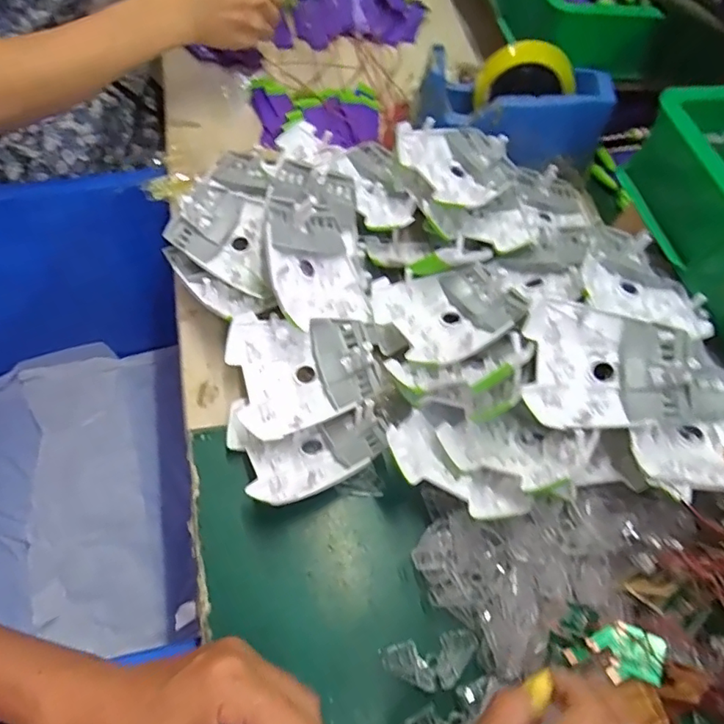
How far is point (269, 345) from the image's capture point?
1.363ft

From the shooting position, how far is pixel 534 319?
15.33 inches

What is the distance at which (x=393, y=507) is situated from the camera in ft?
1.31

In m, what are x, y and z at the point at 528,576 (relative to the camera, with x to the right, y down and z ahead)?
(0.113, 0.146, 0.355)

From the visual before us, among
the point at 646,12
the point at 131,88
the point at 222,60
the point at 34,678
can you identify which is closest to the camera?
the point at 34,678

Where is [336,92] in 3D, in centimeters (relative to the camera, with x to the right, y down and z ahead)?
(-2.9, -30.8, 59.9)

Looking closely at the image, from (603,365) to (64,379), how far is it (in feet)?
2.49

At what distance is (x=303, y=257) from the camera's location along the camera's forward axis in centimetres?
43.0

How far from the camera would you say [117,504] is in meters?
0.73

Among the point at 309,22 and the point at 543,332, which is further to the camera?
the point at 309,22

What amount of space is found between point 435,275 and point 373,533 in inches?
8.52

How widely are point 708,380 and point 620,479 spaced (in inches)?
4.11

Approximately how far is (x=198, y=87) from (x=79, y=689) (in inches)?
22.59

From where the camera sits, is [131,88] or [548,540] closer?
[548,540]

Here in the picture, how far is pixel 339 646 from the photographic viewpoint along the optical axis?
35.2 centimetres

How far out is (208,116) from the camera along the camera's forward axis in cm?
55.8

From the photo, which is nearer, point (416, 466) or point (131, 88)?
point (416, 466)

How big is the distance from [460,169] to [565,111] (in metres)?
0.13

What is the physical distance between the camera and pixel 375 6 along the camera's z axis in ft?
2.22

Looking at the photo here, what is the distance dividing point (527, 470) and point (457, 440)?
0.178 ft

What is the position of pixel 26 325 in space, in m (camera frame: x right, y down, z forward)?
(-0.468, -0.051, 0.730)

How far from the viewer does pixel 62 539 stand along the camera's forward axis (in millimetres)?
702

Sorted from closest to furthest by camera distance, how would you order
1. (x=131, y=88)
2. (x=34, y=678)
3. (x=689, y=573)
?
(x=34, y=678)
(x=689, y=573)
(x=131, y=88)
